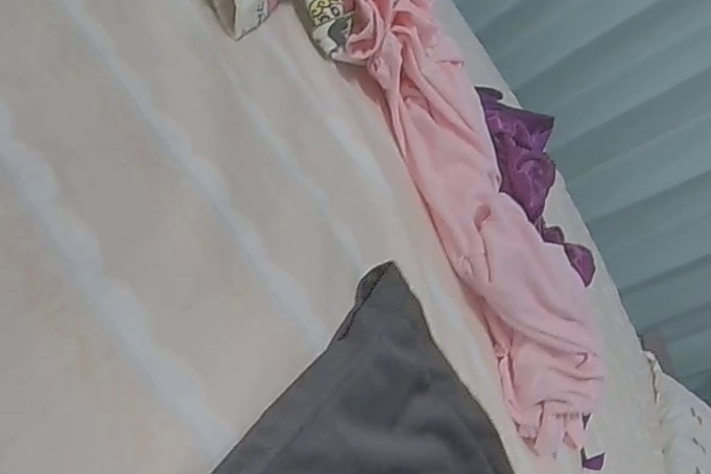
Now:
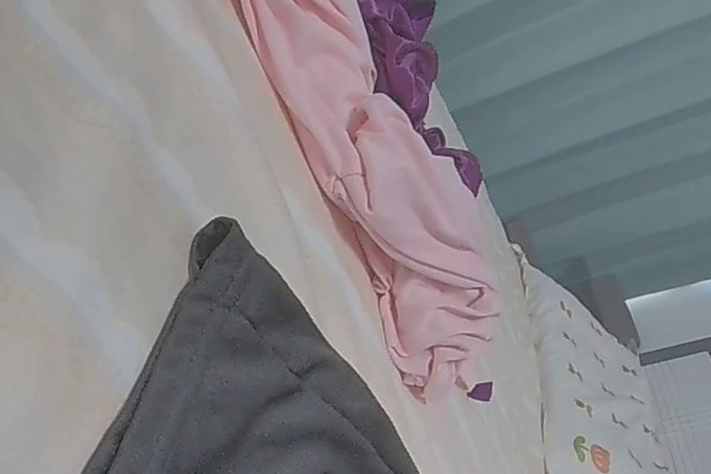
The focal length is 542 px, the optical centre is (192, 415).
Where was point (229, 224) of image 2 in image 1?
[387, 268]
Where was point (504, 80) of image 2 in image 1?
[637, 191]
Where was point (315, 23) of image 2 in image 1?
[450, 137]
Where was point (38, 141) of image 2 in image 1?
[265, 204]
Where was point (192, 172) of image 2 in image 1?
[359, 240]
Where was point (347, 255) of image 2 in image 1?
[472, 320]
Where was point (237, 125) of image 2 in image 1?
[389, 212]
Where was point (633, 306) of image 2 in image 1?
out of view
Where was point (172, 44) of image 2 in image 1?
[344, 152]
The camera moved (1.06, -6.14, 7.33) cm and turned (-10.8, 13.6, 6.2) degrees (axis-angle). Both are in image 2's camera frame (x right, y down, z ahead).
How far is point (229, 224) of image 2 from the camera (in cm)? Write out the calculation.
Match in image 1: (387, 268)
Lens distortion: too large to triangulate
Depth by eye ~ 18.5 cm
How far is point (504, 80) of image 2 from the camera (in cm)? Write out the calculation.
Match in image 1: (637, 191)
Lens distortion: too large to triangulate
Depth by eye ~ 112.6 cm
